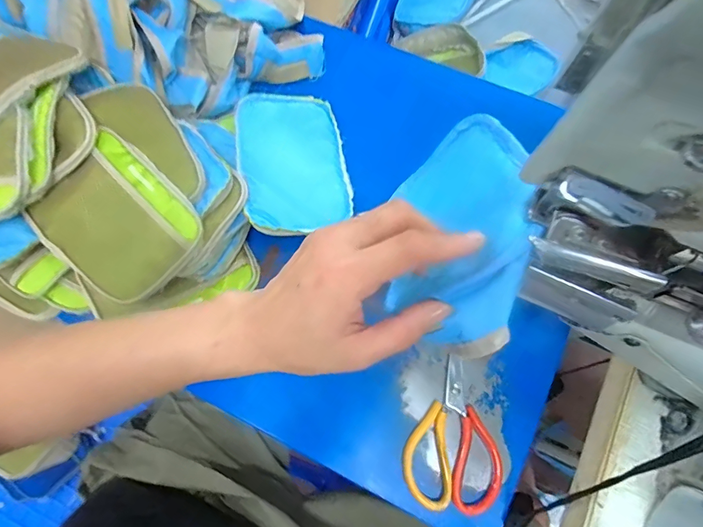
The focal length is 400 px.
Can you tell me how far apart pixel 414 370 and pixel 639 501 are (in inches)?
8.89

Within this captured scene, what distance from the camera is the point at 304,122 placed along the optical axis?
53.0cm

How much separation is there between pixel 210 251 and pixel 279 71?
0.934 ft

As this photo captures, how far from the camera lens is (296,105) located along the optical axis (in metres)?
0.53

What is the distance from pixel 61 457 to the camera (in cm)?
69.3

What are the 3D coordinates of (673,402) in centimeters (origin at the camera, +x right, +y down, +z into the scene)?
(29.3, 12.7, 38.3)

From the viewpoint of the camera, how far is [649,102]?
0.389 ft

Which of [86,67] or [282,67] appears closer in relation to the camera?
[86,67]

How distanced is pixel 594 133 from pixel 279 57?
0.52m

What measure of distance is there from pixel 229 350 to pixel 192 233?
0.23 m

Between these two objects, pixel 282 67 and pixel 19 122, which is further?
pixel 282 67

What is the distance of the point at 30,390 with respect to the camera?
0.25 metres

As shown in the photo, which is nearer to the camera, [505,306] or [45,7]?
[505,306]

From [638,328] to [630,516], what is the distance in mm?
224

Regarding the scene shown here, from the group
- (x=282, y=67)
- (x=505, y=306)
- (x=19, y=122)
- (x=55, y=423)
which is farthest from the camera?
(x=282, y=67)

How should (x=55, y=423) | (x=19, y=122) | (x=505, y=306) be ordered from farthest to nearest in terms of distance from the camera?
(x=19, y=122), (x=55, y=423), (x=505, y=306)

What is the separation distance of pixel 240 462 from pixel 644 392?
435mm

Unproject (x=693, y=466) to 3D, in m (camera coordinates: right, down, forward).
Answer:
(0.283, 0.169, 0.348)

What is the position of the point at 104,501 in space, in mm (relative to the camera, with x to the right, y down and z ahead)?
(-277, 265, 437)

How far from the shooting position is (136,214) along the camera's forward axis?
43.8cm

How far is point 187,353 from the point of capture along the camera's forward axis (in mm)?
250

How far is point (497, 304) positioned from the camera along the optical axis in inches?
9.45

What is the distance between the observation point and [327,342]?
0.23m
